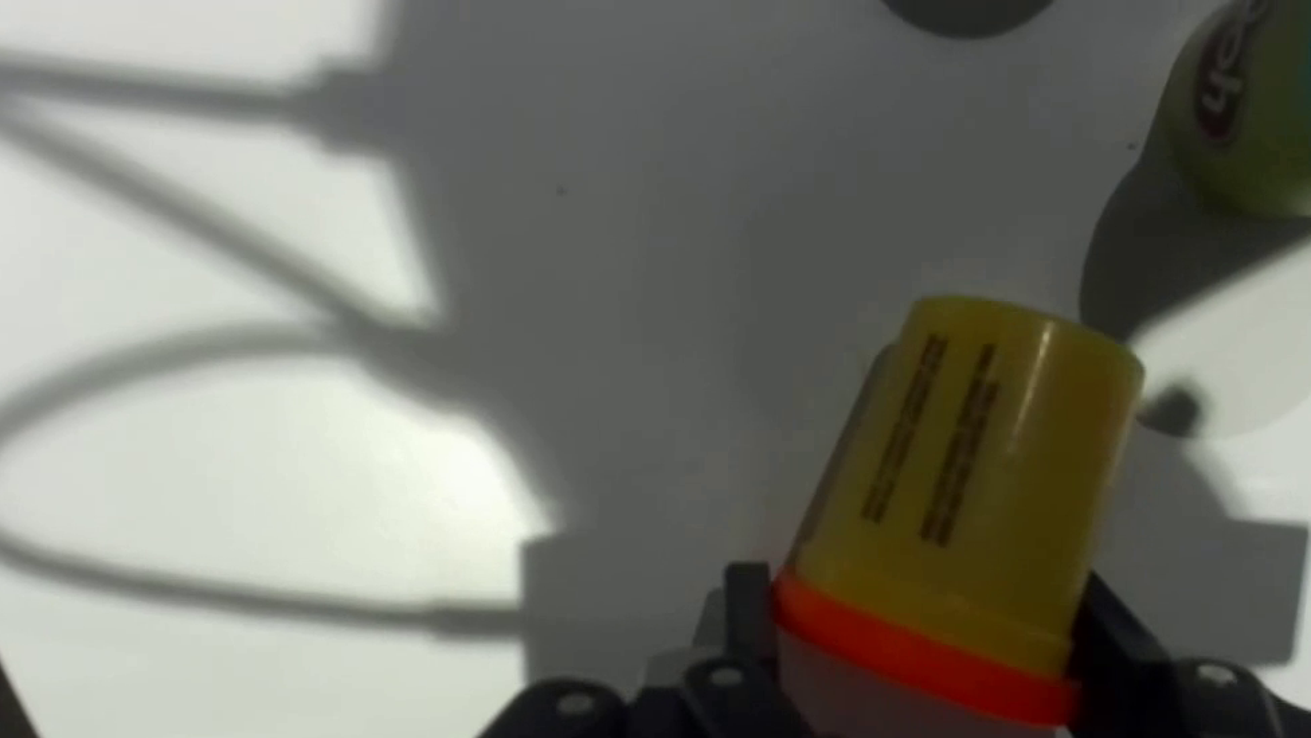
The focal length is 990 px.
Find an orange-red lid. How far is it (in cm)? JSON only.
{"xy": [970, 680], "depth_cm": 13.7}
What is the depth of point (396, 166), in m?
0.16
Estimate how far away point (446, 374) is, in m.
0.17
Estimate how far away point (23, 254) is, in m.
0.16
